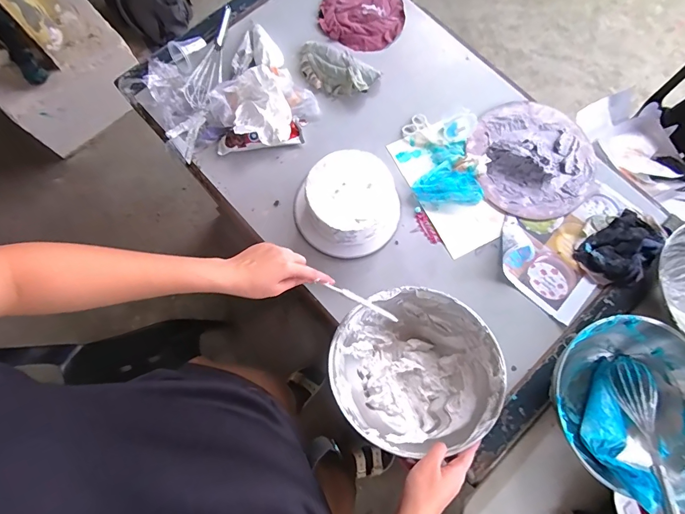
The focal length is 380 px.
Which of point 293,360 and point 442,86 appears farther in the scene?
point 293,360

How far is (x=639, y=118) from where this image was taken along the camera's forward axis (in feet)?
3.60

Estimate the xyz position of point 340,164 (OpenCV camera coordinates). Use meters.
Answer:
(-0.004, -0.156, 0.645)

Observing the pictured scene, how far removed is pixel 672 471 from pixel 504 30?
1.64 meters

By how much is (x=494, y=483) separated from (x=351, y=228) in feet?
1.48

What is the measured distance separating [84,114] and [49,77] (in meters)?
0.15

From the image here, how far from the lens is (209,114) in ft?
2.45

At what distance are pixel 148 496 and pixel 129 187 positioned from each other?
5.045 feet

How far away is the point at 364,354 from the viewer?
62.1cm

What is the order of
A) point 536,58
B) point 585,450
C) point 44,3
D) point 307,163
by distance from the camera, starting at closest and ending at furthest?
point 585,450, point 307,163, point 44,3, point 536,58

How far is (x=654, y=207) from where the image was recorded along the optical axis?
70.5 centimetres

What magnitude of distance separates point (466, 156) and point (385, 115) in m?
0.18

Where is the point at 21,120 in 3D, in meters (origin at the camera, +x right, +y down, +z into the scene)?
(-1.161, -0.494, 1.386)

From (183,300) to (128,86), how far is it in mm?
838

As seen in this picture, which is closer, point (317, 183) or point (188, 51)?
point (317, 183)

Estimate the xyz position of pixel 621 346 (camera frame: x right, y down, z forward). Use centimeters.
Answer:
(44.3, 14.2, 60.9)

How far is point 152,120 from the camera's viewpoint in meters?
0.77

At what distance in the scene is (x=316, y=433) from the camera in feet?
3.95

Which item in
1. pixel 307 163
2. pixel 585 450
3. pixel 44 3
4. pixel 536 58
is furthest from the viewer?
pixel 536 58

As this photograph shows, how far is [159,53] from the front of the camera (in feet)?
2.56

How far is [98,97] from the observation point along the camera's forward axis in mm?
1467

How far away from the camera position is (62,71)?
1416 mm
